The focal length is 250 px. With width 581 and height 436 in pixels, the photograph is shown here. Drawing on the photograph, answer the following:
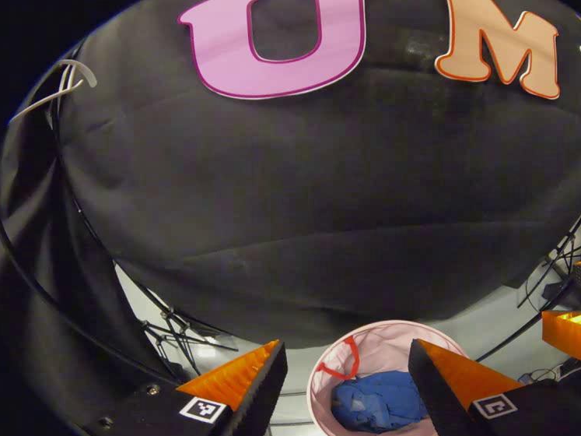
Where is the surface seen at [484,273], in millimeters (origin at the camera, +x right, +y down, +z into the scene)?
(423, 131, 410)

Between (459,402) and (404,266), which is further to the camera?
(404,266)

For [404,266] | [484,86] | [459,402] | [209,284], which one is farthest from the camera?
[209,284]

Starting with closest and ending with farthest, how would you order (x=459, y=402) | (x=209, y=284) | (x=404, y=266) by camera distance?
(x=459, y=402) → (x=404, y=266) → (x=209, y=284)

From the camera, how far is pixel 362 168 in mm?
329

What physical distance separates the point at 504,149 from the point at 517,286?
61.8 cm

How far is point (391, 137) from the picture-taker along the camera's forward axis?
0.987 feet

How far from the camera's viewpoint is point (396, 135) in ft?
0.979

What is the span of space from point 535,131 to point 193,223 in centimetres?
62.3

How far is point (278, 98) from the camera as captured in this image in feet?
0.940

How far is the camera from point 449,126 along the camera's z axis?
0.913 ft

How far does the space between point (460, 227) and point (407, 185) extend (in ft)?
0.466

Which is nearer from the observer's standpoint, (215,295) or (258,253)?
(258,253)

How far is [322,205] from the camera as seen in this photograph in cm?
36.5

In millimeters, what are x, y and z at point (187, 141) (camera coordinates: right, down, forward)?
(-157, -129, 331)

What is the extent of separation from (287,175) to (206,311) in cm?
40.3

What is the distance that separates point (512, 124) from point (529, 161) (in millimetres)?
96

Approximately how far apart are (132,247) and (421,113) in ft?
1.940

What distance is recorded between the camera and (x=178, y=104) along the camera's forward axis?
0.987ft

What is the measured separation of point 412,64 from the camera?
0.237 metres

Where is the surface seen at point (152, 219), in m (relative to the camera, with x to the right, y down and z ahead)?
(-0.261, -0.004, 0.415)

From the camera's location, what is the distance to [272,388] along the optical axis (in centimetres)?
10.3

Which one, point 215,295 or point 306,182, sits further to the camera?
point 215,295
